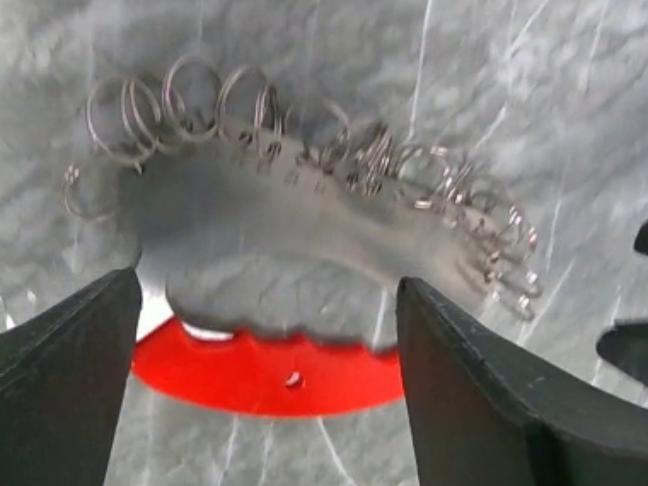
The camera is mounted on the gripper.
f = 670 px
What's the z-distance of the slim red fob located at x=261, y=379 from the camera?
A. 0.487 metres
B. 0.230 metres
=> B
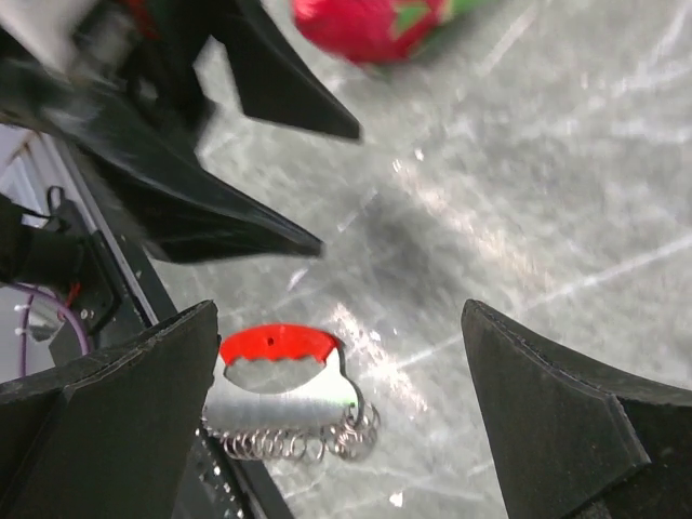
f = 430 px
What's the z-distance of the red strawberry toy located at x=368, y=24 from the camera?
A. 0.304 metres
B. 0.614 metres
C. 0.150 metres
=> A
